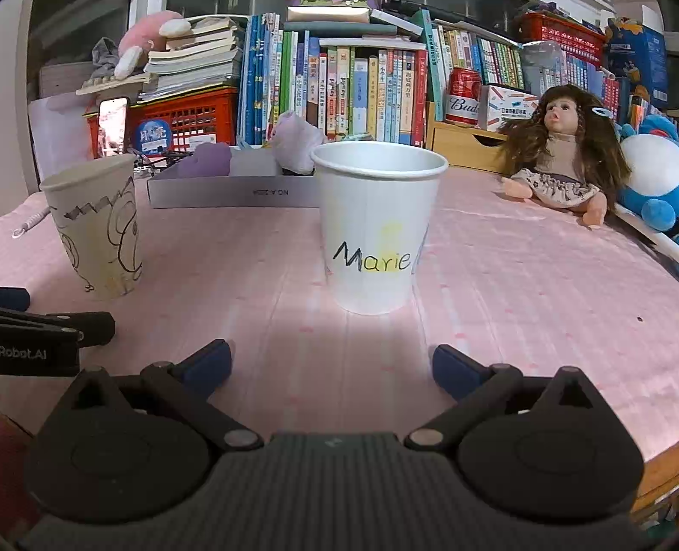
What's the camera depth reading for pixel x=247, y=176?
The depth is 12.1 inches.
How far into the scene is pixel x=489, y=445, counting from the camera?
2.0 inches, roughly.
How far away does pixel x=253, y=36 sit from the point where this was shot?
Close to 17.9 inches.
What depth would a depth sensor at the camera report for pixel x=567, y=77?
Somewhere near 18.1 inches.
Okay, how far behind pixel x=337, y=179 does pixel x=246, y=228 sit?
5.5 inches more distance.
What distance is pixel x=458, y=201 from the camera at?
Maybe 15.2 inches.
